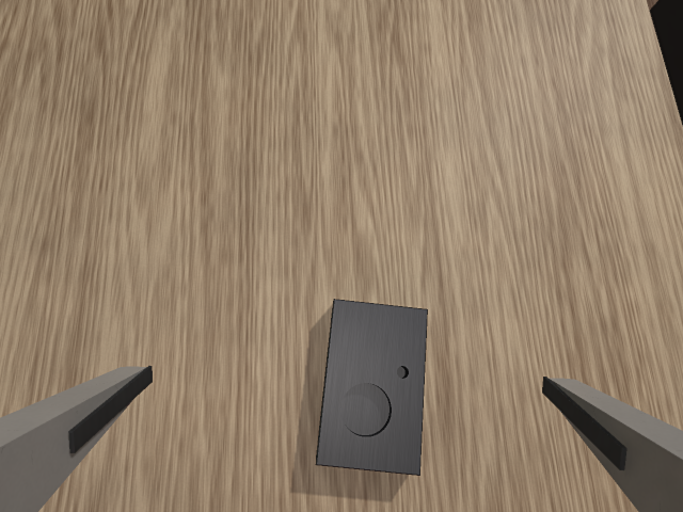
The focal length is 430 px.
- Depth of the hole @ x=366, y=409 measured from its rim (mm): 5 mm
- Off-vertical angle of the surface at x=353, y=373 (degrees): 90 degrees
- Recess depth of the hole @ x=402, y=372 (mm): 7 mm
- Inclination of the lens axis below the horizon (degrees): 74 degrees
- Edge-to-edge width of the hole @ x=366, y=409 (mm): 20 mm
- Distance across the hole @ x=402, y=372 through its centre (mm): 5 mm
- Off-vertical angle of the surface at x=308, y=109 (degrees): 90 degrees
